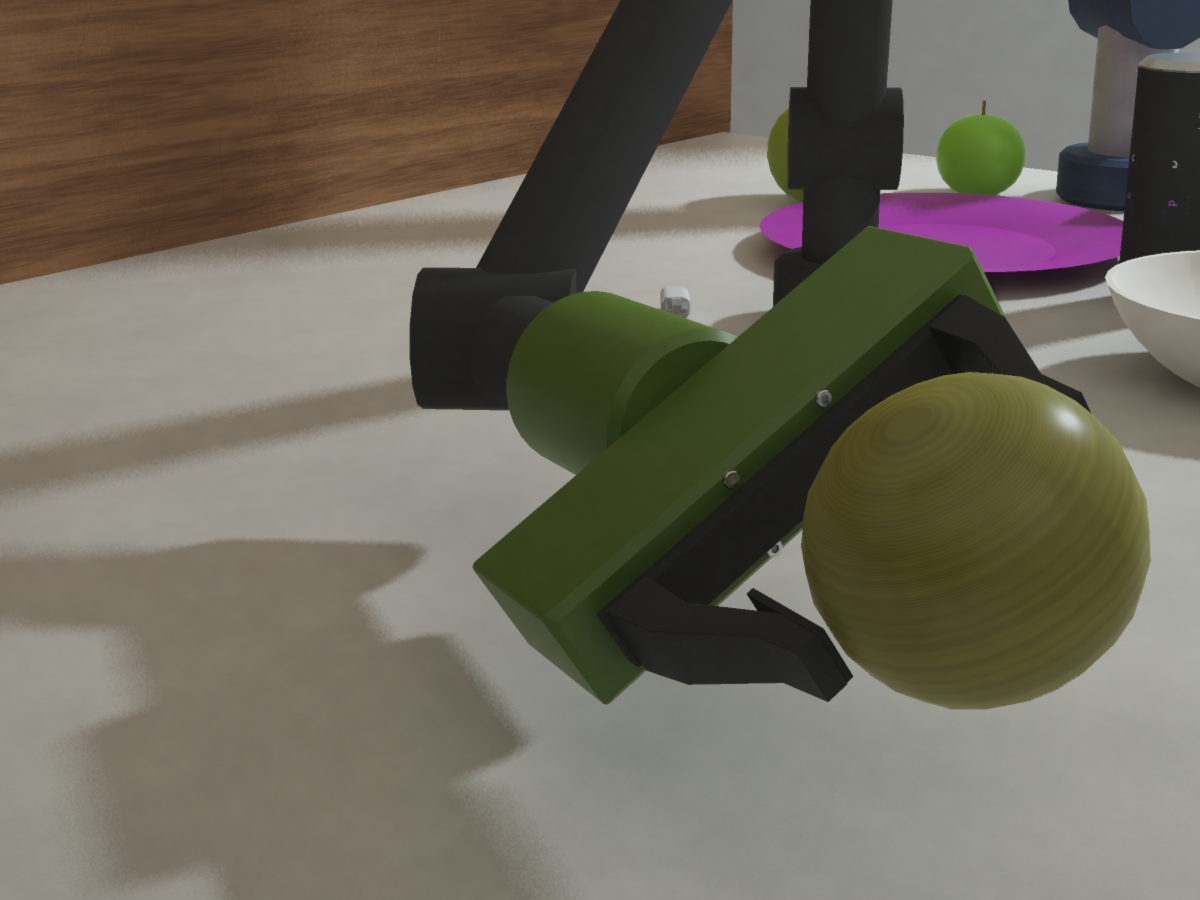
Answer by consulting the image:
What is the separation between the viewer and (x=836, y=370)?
45.1 cm

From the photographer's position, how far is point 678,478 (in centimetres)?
44.7

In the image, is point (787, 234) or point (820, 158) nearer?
point (820, 158)

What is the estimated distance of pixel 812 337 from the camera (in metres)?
0.47

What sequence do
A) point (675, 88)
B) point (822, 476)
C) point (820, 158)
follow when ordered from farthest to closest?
point (820, 158), point (675, 88), point (822, 476)

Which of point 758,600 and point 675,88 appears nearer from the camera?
point 758,600

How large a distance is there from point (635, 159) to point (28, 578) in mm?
269

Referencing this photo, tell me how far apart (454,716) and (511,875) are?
0.08 metres

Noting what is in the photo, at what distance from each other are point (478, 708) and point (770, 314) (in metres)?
0.14

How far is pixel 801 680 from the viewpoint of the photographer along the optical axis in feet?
1.28

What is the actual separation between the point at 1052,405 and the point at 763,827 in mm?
141

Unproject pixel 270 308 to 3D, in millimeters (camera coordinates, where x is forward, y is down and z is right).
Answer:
(939, -79, -185)

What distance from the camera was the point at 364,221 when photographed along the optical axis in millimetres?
1159

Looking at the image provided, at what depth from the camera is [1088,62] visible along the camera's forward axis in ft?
12.56

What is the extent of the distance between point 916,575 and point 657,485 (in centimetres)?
11.2

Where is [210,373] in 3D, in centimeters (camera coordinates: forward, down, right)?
(82.2, -3.8, -19.1)

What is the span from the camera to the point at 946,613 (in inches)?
13.80

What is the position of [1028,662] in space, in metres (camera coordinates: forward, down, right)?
(0.355, 0.045, 0.091)

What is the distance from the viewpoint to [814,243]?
878mm

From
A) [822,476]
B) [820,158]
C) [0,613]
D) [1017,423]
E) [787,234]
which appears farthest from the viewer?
[787,234]

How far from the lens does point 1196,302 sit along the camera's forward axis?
0.84 m

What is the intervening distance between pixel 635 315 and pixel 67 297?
0.56 metres
